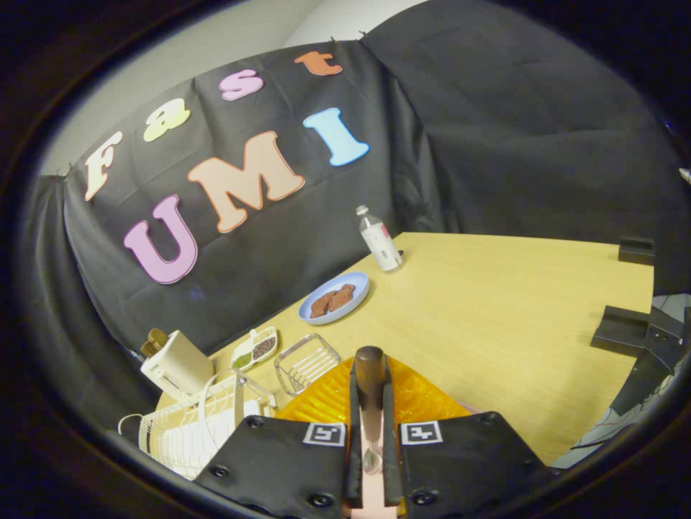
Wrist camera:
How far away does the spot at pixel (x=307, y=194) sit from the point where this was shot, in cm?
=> It's about 89.3cm away.
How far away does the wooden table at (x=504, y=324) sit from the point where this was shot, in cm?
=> It's about 25.2cm away.
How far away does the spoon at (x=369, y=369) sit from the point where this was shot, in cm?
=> It's about 9.2cm away.
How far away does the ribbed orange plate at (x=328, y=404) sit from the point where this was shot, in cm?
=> It's about 8.3cm away.
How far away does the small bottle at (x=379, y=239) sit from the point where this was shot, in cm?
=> It's about 60.7cm away.
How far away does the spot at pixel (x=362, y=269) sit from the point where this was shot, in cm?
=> It's about 79.2cm away.
